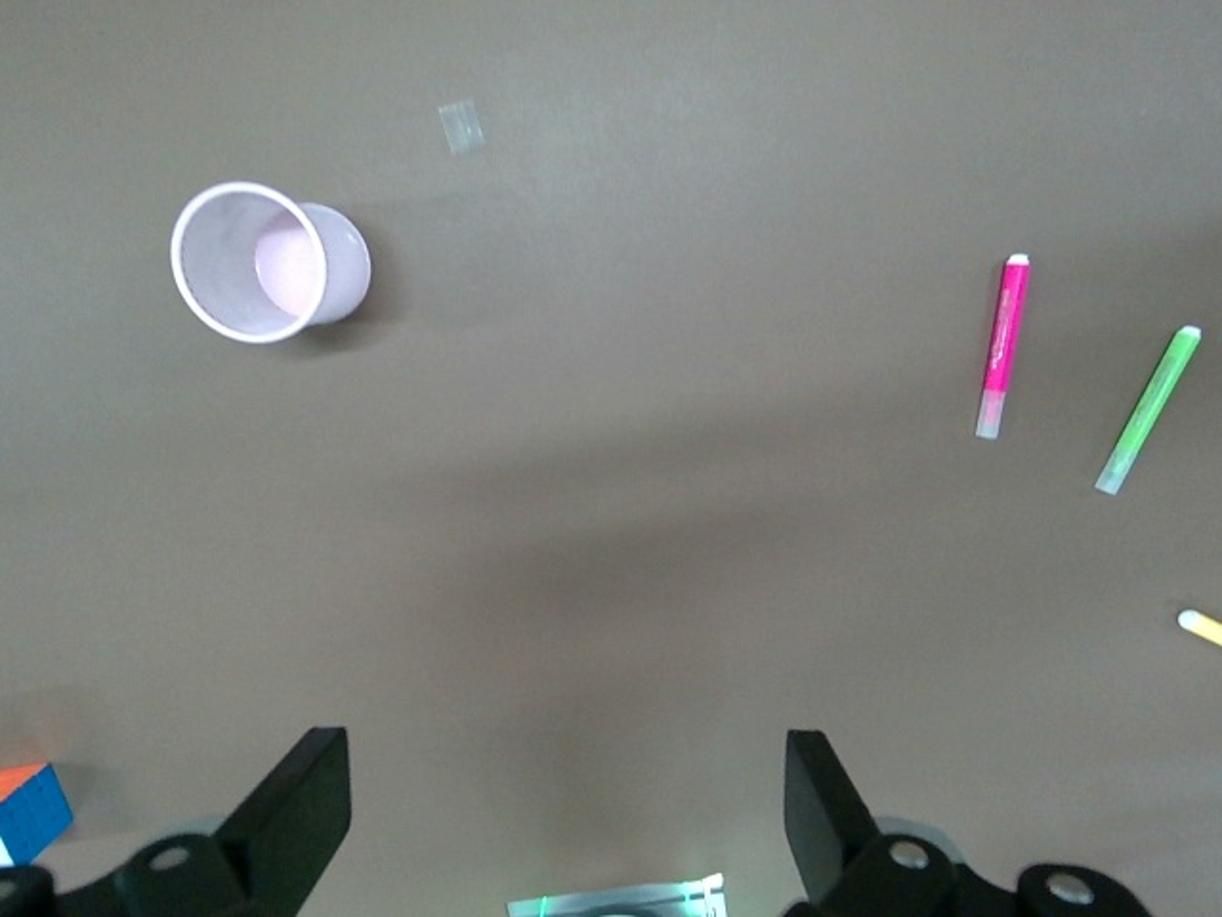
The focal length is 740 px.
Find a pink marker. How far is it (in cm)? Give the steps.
Location: (1003, 348)
Edge pixels: (987, 439), (1019, 254)
Apparent span = sqrt((1019 - 987)**2 + (439 - 254)**2) = 188 px
Physical span ~ 13.5 cm
Depth = focal length * physical span / apparent span = 740 * 13.5 / 188 = 53.1 cm
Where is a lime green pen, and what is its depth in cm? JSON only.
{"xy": [1148, 411], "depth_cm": 54.6}
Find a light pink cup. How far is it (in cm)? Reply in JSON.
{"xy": [268, 262], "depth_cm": 51.0}
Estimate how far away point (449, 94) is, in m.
0.495
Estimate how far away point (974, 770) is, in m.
0.634
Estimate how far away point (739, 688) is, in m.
0.611
